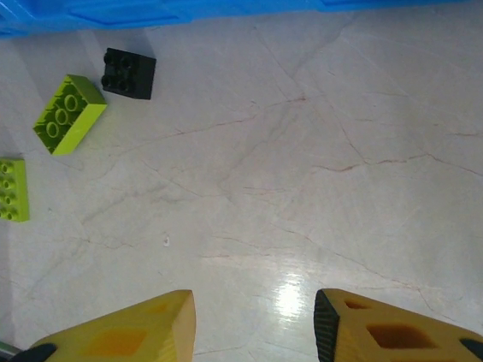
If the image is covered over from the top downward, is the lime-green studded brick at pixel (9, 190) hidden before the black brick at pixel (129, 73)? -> No
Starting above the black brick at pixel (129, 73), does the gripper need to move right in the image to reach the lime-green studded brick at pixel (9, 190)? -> No
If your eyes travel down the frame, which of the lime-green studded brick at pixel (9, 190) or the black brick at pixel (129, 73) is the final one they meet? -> The lime-green studded brick
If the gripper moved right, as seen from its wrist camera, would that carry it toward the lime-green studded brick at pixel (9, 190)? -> No
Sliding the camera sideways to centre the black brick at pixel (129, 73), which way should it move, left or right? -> Left
